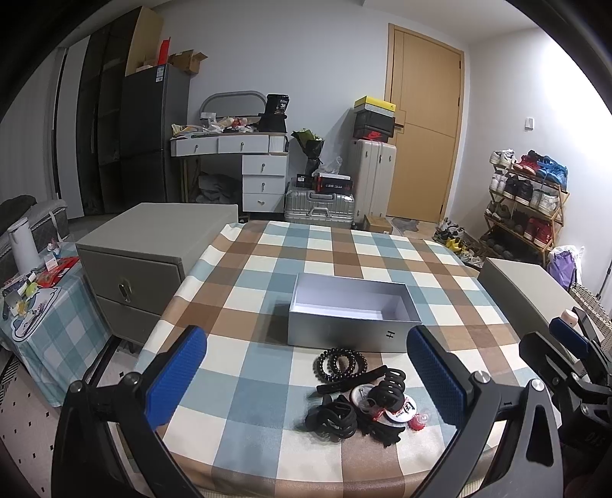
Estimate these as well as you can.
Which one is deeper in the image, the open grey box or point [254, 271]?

point [254, 271]

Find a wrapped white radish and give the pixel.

not in frame

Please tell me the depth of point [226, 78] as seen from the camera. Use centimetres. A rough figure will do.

161 cm

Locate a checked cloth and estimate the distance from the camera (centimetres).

[344, 249], 60 cm

